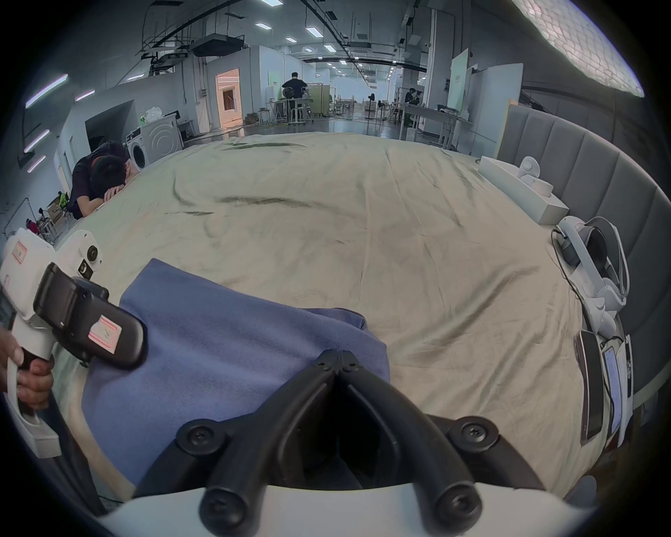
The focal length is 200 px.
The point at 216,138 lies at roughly 389 cm from the camera.
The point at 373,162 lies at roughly 44 cm from the camera.
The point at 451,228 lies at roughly 26 cm from the camera.
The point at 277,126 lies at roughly 416 cm from the camera.
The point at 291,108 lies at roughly 439 cm from the camera.
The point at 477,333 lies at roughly 15 cm from the camera.
